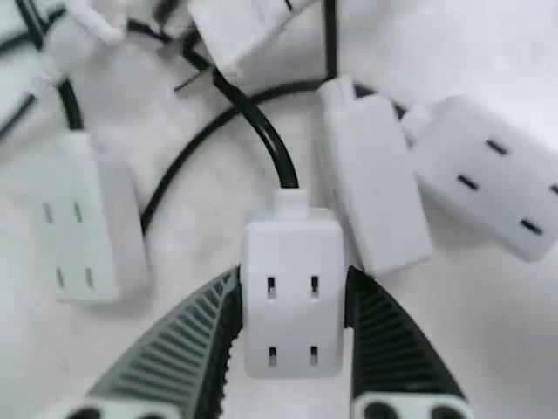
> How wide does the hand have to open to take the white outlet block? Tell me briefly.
About 28 mm, judging by the image.
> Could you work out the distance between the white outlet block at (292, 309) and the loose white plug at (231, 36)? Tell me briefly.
Best guess: 76 mm.
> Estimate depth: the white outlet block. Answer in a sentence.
The depth is 109 mm.
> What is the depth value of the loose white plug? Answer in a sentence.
It's 108 mm away.
